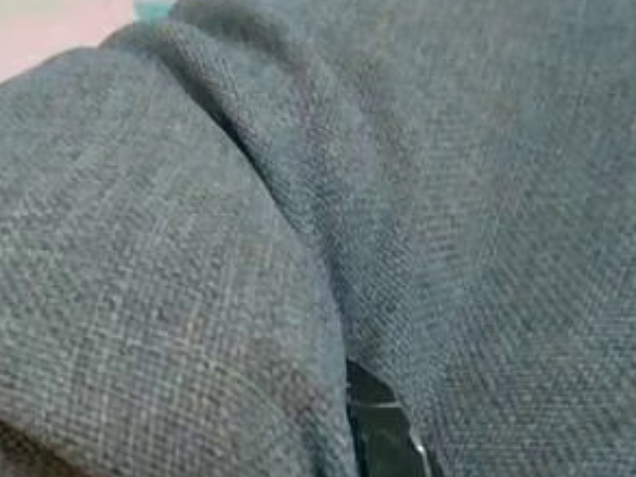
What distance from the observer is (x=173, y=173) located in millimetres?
85

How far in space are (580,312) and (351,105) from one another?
0.121 feet

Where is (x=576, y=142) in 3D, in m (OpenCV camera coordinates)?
(0.033, -0.012, 0.123)

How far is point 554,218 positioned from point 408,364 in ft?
0.09

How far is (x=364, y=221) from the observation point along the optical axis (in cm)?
10.5

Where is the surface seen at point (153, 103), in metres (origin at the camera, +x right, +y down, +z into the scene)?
(-0.018, -0.015, 0.098)

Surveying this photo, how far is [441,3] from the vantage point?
132 millimetres

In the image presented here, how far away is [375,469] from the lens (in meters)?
0.08

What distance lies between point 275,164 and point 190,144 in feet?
0.04

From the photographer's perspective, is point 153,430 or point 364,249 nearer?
point 153,430

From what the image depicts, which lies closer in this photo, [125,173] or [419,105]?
[125,173]

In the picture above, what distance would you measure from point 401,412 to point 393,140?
4.2cm

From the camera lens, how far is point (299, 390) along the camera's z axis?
0.229ft

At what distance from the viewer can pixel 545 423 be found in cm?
10.1

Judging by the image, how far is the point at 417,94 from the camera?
11.9 cm

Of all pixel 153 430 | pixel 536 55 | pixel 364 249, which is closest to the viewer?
pixel 153 430

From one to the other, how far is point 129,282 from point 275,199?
3.0 centimetres

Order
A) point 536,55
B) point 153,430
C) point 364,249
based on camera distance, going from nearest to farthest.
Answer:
point 153,430
point 364,249
point 536,55

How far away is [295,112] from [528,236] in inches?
1.31

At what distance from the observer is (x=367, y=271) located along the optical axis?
4.11 inches

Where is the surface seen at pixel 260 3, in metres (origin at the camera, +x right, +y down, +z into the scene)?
(-0.008, -0.030, 0.118)

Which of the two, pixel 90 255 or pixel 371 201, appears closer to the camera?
pixel 90 255

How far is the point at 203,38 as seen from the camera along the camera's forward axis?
0.11m
